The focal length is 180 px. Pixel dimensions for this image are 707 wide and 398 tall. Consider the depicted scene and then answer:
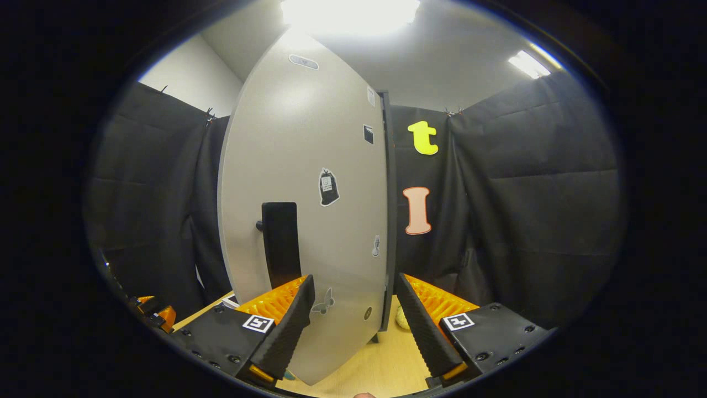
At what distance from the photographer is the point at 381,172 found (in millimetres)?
394

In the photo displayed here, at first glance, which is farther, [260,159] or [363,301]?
[363,301]

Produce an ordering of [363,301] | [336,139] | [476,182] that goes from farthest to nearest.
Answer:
[476,182] → [363,301] → [336,139]

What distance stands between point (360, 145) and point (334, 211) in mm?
160

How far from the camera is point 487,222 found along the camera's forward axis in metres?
0.757

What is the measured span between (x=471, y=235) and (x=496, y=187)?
1.214ft

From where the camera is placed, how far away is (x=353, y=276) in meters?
0.284

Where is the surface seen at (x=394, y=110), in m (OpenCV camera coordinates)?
(0.281, -0.736, 1.066)

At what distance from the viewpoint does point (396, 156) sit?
1010mm

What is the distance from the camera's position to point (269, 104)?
143 mm

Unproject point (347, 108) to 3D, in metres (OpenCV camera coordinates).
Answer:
(-0.013, -0.197, 0.282)

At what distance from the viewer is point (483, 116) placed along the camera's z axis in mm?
743

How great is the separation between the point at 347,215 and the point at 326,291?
13.3 centimetres

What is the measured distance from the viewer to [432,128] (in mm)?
1053

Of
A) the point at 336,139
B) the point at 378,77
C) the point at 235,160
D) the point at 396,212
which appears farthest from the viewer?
the point at 378,77

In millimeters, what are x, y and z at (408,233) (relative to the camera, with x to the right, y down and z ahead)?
(313, 201, 981)

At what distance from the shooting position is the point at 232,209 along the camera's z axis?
4.63 inches

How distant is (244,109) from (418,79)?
154.5cm

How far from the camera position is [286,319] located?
2.90 inches

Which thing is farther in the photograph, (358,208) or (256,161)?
(358,208)

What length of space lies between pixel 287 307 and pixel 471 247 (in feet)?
3.692

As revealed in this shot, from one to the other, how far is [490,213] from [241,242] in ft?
3.374

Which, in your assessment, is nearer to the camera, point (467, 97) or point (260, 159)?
point (260, 159)
